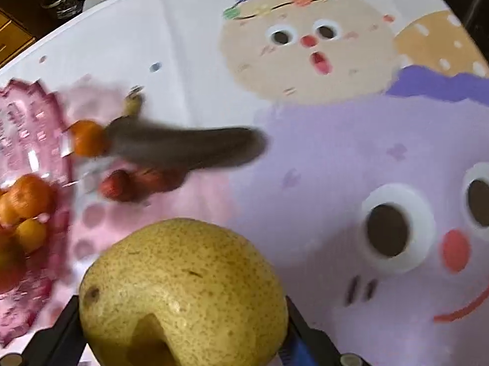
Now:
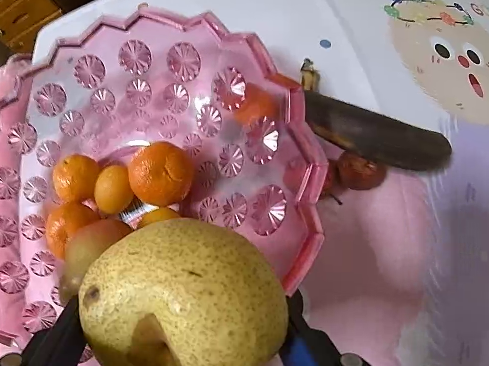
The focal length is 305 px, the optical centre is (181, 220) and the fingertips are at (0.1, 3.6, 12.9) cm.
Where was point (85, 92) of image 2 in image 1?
out of view
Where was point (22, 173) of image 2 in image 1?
out of view
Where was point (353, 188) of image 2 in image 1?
[157, 191]
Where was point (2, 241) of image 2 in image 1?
out of view
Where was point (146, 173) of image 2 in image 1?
[15, 197]
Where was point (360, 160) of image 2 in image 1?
[144, 170]
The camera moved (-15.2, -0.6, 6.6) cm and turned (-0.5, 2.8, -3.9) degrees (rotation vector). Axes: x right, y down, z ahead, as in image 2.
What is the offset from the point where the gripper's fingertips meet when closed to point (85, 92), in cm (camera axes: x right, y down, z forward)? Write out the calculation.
In image 1: out of view, so can't triangulate
Estimated depth ≈ 23.4 cm
Right of the camera ≈ -8.1 cm
Down from the camera ≈ -10.8 cm
From the fingertips = (right, down, depth) - fingertips = (-8.1, -10.8, 23.4) - (0.1, 3.6, 12.9) = (-8.2, -14.4, 10.5) cm
Is that point where the fingertips would close? no
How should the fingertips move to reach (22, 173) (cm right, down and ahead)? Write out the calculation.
In image 1: out of view, so can't triangulate
Estimated depth ≈ 24.3 cm
Right of the camera ≈ -14.2 cm
Down from the camera ≈ -4.1 cm
From the fingertips = (right, down, depth) - fingertips = (-14.2, -4.1, 24.3) - (0.1, 3.6, 12.9) = (-14.3, -7.7, 11.4) cm
Is that point where the fingertips would close? no
